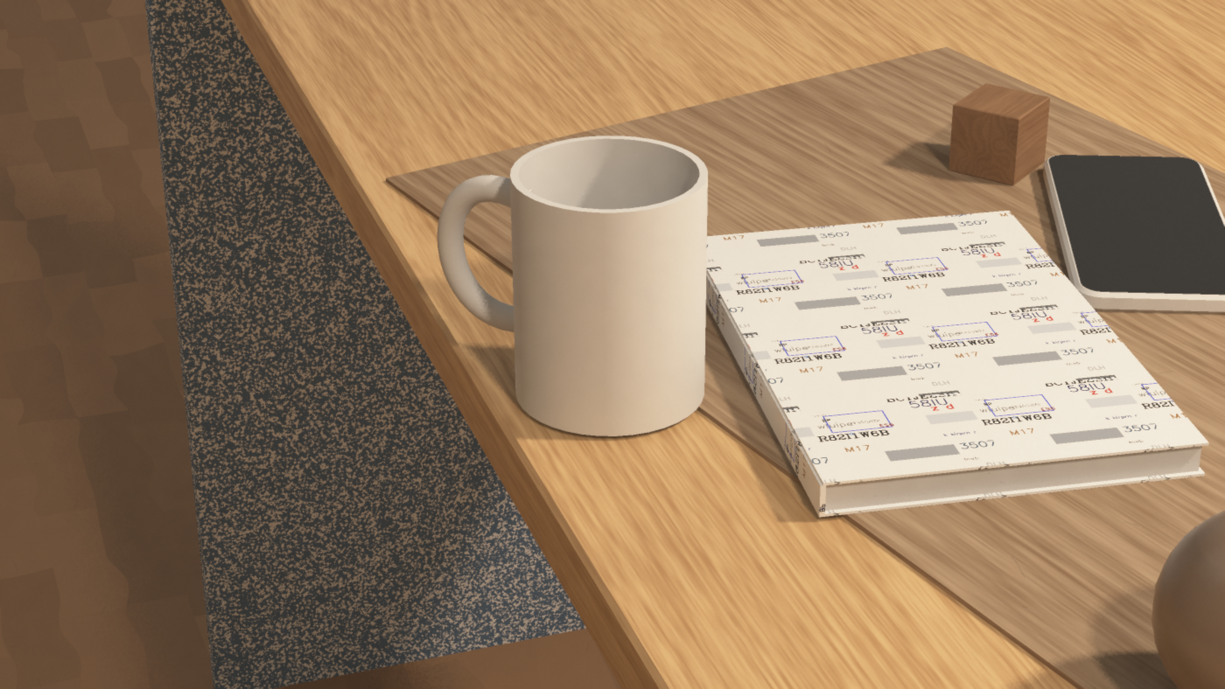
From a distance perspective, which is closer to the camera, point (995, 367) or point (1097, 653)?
point (1097, 653)

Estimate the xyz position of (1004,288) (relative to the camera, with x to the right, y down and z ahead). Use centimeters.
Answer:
(15.5, -2.2, 92.6)

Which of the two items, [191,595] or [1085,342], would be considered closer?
[1085,342]

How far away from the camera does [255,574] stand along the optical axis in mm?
1864

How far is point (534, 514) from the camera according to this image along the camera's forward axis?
0.835 meters

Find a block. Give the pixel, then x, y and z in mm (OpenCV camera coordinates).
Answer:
(998, 134), at (172, -94, 1045)

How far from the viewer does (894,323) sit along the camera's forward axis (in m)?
0.899

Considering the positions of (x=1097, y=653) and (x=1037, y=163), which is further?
(x=1037, y=163)

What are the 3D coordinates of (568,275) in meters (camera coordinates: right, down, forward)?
(-0.016, -0.024, 0.823)

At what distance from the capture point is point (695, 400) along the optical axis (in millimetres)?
864

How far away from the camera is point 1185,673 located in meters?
0.671

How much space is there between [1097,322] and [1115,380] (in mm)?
48

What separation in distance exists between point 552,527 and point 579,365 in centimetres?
6.2

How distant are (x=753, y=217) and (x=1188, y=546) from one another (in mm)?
379

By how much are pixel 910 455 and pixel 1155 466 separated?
88 mm

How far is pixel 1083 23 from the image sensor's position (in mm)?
1253

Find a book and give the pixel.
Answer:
[937,365]

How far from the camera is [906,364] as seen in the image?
869 millimetres

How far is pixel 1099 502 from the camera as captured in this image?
0.806 meters
